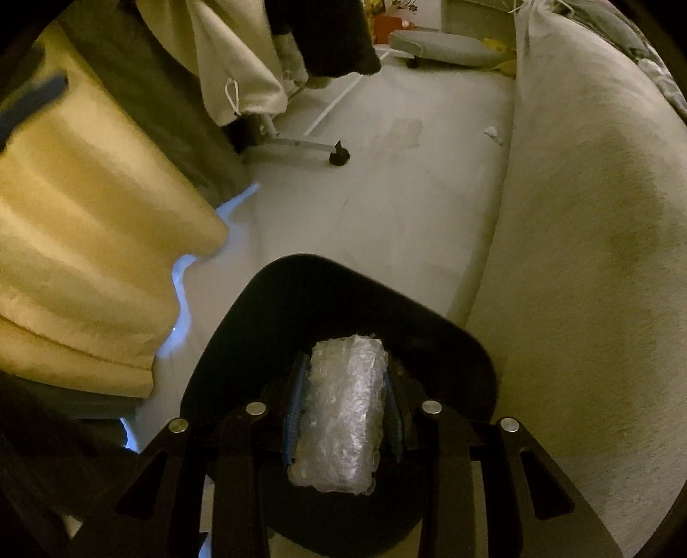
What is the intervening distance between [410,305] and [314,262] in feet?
0.267

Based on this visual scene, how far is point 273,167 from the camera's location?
640 mm

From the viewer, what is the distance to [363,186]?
1.858 feet

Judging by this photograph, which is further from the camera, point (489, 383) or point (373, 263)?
point (373, 263)

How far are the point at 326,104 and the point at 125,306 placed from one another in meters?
0.756

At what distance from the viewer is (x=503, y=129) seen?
0.564 metres

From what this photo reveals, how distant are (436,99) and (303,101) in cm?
43.1

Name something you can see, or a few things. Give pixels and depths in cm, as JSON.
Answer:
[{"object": "bubble wrap", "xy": [341, 407], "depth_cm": 8.9}]

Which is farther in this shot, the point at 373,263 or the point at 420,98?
the point at 420,98

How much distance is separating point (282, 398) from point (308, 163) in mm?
648

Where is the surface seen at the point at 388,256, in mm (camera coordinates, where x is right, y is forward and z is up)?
(89, 503, 61)

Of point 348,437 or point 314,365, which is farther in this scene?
point 314,365

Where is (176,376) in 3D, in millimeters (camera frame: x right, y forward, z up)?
(-394, 510, -208)

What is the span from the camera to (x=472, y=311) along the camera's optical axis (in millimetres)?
334

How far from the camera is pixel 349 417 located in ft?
0.283

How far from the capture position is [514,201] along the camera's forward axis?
0.317 m

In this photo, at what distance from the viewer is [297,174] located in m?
0.613

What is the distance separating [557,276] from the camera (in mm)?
140
